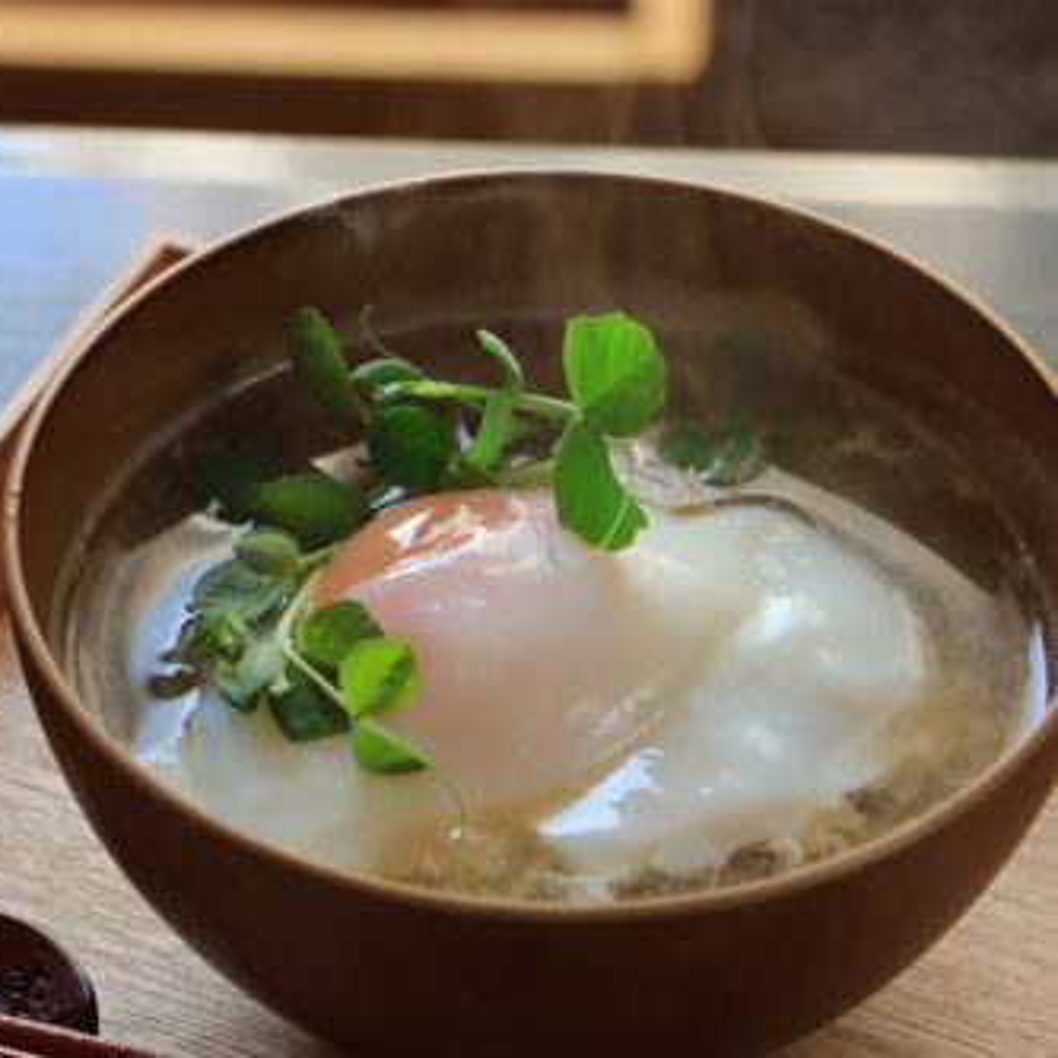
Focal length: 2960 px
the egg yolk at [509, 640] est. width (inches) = 1.4
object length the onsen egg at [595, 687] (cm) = 8.2
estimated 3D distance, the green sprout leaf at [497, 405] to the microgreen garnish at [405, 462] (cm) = 1.2
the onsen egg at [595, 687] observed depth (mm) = 310
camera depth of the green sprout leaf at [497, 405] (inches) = 12.9
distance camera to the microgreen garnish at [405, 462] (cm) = 33.1
